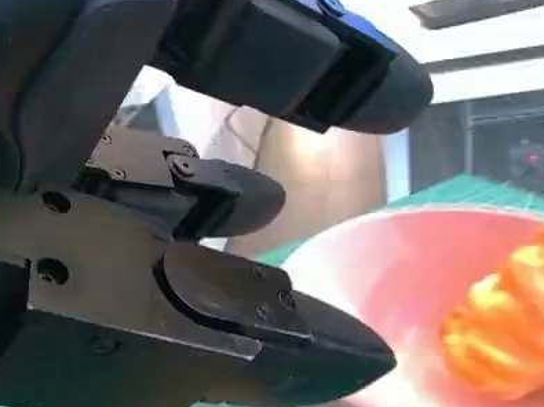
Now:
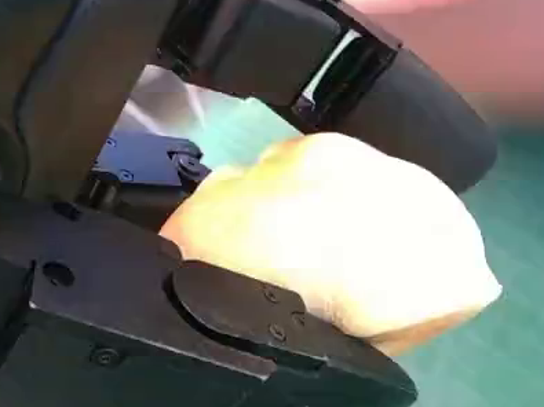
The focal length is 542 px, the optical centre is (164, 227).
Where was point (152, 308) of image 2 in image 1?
on the gripper
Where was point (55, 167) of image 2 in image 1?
on the gripper
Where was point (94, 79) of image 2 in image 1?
on the gripper
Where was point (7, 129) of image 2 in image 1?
on the gripper
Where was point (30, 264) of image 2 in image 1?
on the gripper
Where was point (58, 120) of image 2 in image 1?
on the gripper
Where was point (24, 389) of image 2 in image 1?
on the gripper
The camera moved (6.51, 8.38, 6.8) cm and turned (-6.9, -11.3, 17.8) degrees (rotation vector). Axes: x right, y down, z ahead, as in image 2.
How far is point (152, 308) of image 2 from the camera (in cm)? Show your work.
Same point in image 1: it moves with the camera, so can't triangulate
Depth ≈ 6.9 cm
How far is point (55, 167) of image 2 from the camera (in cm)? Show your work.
Same point in image 1: it moves with the camera, so can't triangulate
Depth ≈ 7.6 cm
